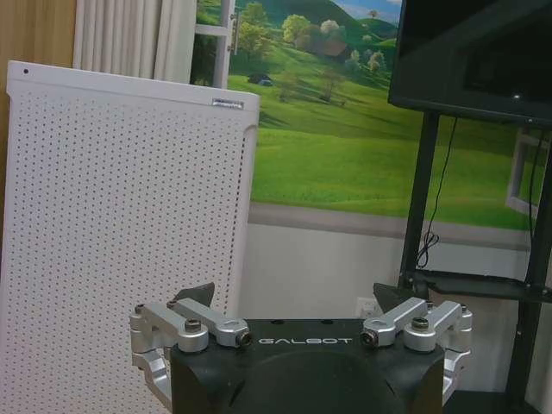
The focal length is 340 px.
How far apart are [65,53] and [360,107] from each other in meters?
1.017

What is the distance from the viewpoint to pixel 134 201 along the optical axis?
781mm

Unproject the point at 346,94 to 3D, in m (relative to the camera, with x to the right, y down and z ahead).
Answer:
(0.267, -0.452, 1.302)

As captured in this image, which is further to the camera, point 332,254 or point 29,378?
point 332,254

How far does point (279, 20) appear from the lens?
4.149 feet

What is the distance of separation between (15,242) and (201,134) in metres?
0.497

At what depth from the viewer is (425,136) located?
1.199 meters

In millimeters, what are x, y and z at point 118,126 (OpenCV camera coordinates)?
(-357, -193, 763)

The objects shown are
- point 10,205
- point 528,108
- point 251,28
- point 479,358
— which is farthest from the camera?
point 479,358

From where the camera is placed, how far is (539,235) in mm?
1281

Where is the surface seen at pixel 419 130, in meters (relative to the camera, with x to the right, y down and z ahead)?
(0.562, -0.320, 1.329)

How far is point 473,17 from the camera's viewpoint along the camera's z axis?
1.033 m

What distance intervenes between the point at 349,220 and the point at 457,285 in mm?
441

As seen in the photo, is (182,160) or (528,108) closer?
(182,160)

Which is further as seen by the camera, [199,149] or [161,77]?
[161,77]

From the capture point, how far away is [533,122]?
43.02 inches

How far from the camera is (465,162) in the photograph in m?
1.350

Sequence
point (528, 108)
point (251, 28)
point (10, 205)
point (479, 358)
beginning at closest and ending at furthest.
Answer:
point (10, 205)
point (528, 108)
point (251, 28)
point (479, 358)

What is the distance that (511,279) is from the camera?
1.349 meters

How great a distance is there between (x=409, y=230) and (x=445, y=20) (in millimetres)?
688

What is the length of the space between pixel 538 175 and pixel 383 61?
0.787 meters

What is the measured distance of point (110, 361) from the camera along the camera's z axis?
81.6 centimetres

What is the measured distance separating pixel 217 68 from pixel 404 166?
31.94 inches
